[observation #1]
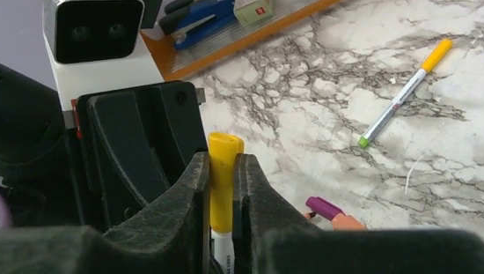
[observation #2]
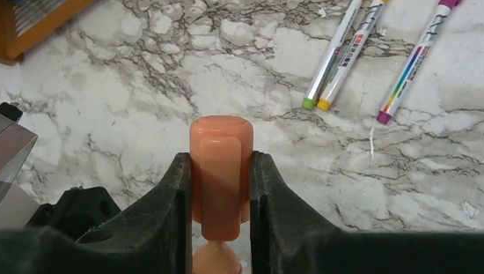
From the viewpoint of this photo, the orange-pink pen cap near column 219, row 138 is 132mm away.
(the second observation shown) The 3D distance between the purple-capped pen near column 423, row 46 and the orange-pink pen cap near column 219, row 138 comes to 218mm.
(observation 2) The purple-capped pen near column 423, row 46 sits 281mm from the camera.
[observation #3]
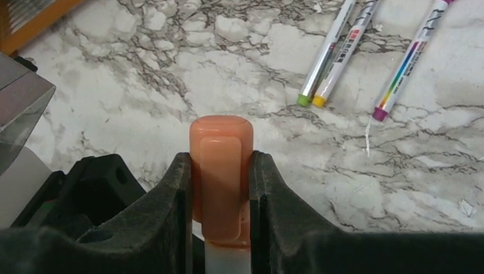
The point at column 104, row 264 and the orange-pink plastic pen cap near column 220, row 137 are 87mm apart.
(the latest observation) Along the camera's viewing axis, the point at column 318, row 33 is 319mm out.
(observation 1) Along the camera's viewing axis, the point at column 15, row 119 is 230mm out.
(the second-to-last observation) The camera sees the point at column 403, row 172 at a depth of 284mm.
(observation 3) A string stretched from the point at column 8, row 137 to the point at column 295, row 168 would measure 229mm.
